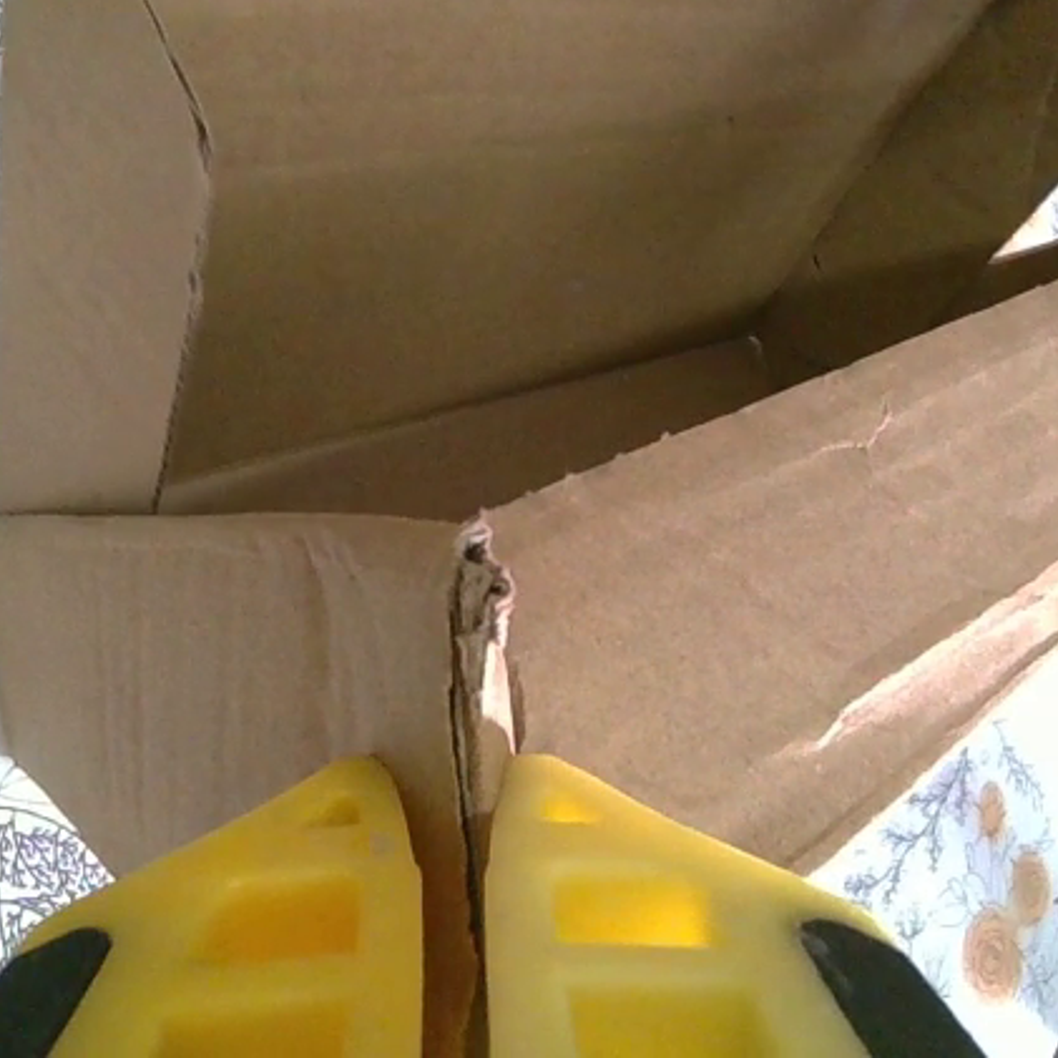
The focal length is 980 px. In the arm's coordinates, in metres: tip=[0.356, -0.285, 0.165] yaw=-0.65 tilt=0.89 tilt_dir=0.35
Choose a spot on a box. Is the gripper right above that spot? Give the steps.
Box: pixel (521, 355)
Going straight down, the gripper lands at: (86, 763)
Error right in the image: about 0.111 m
Error up in the image: about 0.110 m
Image right, in the arm's axes = (cos(yaw), sin(yaw)) = (cos(-0.65), sin(-0.65)) = (0.796, -0.605)
Image up, in the arm's axes = (-sin(yaw), cos(yaw)) = (0.605, 0.796)
Move = error right * image right + error up * image up = 0.111 * (0.796, -0.605) + 0.110 * (0.605, 0.796) = (0.155, 0.020) m
New position = tip + move = (0.356, -0.285) + (0.155, 0.020) = (0.511, -0.265) m
Length of the move = sqrt(0.155^2 + 0.020^2) = 0.156 m
Lined up (within 0.02 m)? 0.156 >= 0.02, so no
